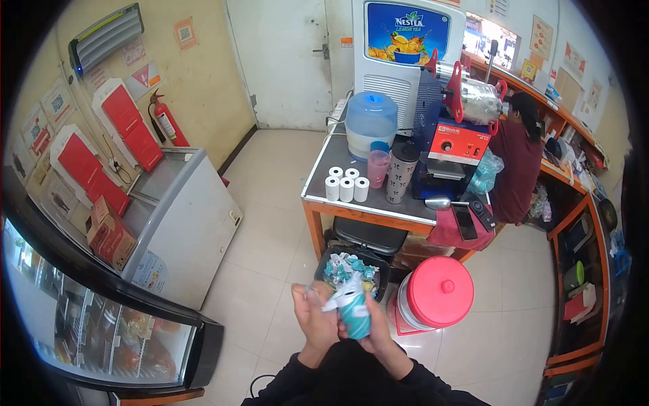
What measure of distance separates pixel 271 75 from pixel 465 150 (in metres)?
2.034

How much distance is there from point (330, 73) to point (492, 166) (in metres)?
1.651

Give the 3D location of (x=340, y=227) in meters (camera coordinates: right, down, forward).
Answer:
(0.102, 0.129, 1.041)

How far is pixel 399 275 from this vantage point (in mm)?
1223

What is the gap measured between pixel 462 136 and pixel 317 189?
0.543 meters

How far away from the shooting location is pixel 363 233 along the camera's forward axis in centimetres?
99.9

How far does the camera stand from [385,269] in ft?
3.253

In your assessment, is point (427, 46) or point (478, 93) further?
point (427, 46)

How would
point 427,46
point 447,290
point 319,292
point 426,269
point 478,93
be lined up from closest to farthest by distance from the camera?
point 319,292 < point 478,93 < point 427,46 < point 447,290 < point 426,269

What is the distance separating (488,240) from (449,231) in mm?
203

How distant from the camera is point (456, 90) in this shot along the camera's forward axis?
14.90 inches

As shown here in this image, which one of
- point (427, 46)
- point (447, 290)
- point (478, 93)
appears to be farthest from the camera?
point (447, 290)

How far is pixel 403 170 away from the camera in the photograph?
0.600 m

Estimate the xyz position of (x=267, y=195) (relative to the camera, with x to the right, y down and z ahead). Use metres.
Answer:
(-0.476, -0.050, 1.870)

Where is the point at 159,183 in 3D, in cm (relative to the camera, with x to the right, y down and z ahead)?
(-112.6, -12.4, 114.4)

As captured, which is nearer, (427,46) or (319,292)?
(319,292)

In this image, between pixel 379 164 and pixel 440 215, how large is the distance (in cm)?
29.6

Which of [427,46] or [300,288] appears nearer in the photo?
[300,288]

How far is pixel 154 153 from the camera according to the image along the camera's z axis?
105.7cm

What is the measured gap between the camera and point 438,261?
2.614 ft

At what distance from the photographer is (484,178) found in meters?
0.624

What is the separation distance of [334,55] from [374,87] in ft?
3.759

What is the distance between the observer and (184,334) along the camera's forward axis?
33.03 inches
